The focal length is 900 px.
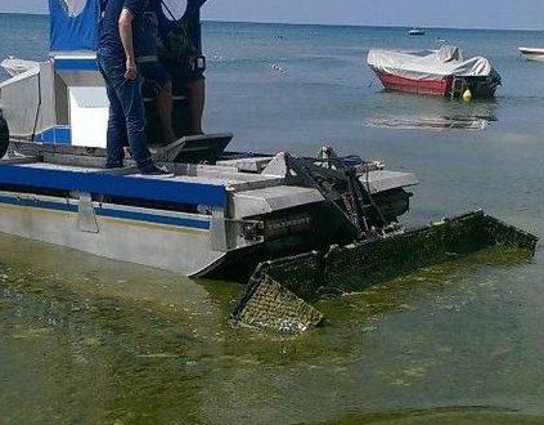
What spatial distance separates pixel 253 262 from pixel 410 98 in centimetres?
2834

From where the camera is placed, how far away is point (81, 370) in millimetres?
6804

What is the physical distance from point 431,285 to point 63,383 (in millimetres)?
4102

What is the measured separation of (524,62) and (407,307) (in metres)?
70.2

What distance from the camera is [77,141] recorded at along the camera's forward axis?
10.8 metres

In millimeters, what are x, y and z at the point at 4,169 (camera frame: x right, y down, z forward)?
(-3117, -503, 10319)

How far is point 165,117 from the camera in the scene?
10279 mm

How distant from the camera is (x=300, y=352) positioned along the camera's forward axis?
23.6 ft

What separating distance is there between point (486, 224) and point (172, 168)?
3677 mm

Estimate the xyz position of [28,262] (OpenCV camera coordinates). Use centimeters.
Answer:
(-269, 55, 982)

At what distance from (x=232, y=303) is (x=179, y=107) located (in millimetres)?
3265

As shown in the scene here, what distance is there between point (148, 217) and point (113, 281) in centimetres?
75

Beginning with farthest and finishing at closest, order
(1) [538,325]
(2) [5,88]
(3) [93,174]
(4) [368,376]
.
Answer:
(2) [5,88]
(3) [93,174]
(1) [538,325]
(4) [368,376]

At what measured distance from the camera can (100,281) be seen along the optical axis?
357 inches

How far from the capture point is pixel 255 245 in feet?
27.8

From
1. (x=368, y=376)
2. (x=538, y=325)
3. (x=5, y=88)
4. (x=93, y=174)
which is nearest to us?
(x=368, y=376)

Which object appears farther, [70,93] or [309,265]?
[70,93]

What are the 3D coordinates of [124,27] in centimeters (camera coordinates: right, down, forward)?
(-150, -187, 906)

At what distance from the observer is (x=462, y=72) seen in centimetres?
3640

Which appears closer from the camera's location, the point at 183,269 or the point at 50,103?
the point at 183,269

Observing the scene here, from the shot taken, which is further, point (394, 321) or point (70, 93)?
point (70, 93)

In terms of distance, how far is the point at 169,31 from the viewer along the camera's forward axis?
10520 mm

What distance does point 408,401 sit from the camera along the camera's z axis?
20.5 feet
